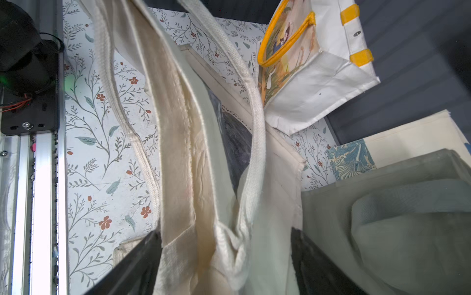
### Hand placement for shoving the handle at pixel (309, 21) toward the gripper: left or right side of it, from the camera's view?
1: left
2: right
2: right

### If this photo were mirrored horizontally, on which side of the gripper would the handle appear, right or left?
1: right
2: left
2: left

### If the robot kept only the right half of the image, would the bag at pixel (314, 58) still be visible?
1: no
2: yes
2: yes

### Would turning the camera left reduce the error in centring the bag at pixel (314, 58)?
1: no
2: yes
1: no

